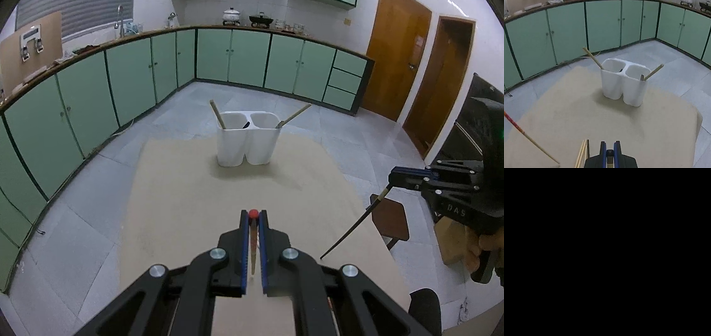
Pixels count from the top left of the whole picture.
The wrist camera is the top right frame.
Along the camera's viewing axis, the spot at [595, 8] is 1.526 metres out.
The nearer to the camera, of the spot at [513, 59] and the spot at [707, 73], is the spot at [513, 59].
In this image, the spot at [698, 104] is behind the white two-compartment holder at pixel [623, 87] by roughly 0.754 metres.
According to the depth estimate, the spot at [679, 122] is 0.416 metres from the camera.
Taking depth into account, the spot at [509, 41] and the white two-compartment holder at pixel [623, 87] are 1.322 metres apart.
